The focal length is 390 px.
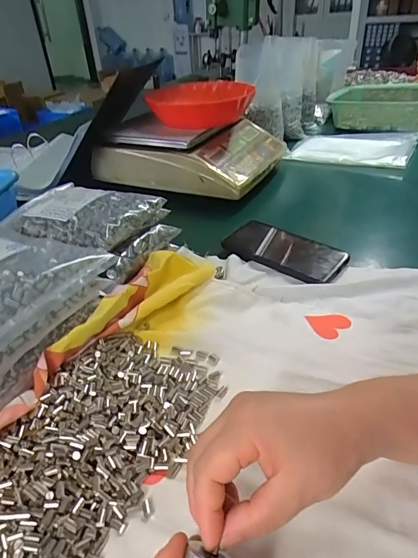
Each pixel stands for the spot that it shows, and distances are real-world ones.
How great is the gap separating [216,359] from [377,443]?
19.2cm

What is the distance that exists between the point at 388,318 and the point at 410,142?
0.60 m

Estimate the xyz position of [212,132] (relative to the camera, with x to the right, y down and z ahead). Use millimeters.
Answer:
(7, -265, 711)

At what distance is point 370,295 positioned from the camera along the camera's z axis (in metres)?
0.46

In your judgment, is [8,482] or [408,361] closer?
[8,482]

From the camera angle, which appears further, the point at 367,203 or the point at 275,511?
the point at 367,203

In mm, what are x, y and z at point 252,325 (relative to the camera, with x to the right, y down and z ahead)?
(46, 50, 420)

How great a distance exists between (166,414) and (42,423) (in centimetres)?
10.2

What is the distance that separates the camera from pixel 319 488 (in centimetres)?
21.3

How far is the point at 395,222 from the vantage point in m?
0.61

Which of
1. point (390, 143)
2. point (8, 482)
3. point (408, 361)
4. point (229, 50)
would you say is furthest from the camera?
point (229, 50)

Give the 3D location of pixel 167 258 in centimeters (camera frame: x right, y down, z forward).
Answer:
(-5.1, -2.4, 47.2)

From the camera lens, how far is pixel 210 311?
1.476 ft

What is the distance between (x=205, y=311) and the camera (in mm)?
450

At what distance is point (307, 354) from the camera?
385 mm

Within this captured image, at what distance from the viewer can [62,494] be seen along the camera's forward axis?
27.9 cm

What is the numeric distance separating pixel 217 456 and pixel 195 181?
547 millimetres

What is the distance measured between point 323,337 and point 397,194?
0.42 meters

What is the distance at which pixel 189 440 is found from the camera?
0.32 m

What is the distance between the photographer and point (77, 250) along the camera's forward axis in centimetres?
39.8

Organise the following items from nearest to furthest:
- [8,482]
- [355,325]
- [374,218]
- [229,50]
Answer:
[8,482], [355,325], [374,218], [229,50]

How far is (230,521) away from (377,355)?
0.23 meters

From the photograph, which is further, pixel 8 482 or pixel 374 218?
pixel 374 218
